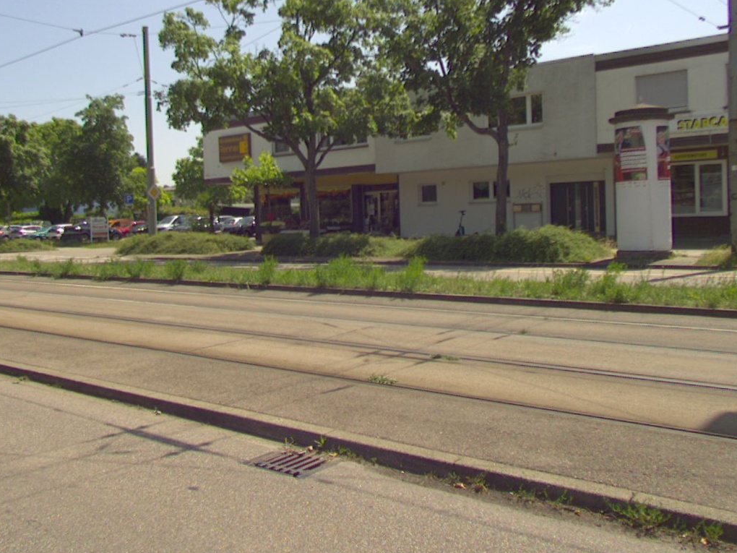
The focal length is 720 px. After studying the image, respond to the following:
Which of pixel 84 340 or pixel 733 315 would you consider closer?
pixel 84 340

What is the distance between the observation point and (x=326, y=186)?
38.0 m

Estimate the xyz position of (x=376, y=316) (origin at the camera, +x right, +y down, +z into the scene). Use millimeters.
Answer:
(98, 577, 10825)

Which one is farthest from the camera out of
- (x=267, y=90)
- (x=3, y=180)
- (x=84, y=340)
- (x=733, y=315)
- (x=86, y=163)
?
(x=86, y=163)

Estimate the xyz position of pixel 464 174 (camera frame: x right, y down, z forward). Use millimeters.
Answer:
(4285, -4544, 33197)

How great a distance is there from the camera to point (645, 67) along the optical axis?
87.5ft

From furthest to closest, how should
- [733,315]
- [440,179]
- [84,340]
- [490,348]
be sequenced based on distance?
[440,179]
[733,315]
[84,340]
[490,348]

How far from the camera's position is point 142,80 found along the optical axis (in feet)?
108

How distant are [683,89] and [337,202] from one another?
22509mm

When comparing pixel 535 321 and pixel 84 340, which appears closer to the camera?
pixel 84 340

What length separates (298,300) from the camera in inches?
520

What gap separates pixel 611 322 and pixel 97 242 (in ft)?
143

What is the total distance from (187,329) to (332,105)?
15.7 m

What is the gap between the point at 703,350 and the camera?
311 inches

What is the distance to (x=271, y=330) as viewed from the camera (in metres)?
9.63

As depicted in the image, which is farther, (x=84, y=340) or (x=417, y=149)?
(x=417, y=149)

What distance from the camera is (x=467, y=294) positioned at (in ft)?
39.8

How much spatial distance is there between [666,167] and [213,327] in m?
15.0

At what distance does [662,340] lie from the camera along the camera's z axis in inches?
335

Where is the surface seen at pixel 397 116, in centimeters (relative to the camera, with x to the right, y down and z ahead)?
(112, -636, 2927)

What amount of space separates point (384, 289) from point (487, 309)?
2323 mm

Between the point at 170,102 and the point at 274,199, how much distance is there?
15507 mm

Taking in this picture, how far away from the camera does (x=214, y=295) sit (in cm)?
1438
